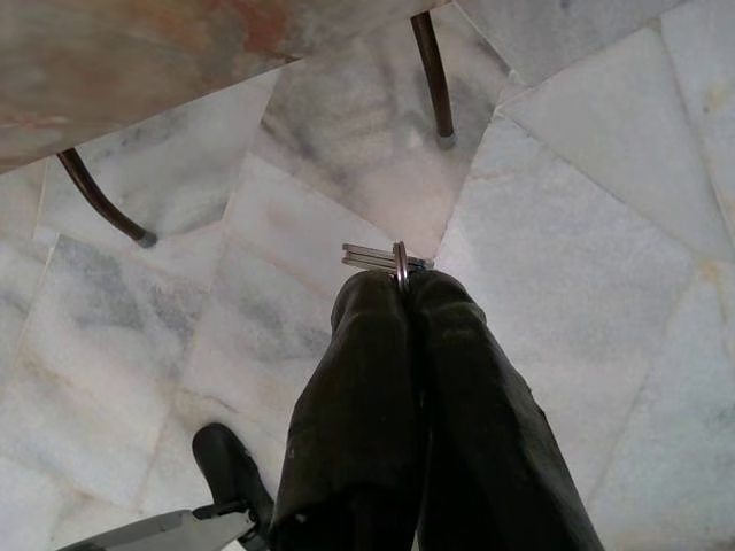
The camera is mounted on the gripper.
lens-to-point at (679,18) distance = 25 inches
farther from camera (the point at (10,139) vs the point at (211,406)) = the point at (211,406)
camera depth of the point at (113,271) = 28 inches
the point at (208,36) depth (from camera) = 15 inches
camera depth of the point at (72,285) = 28 inches
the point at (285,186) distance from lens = 27 inches
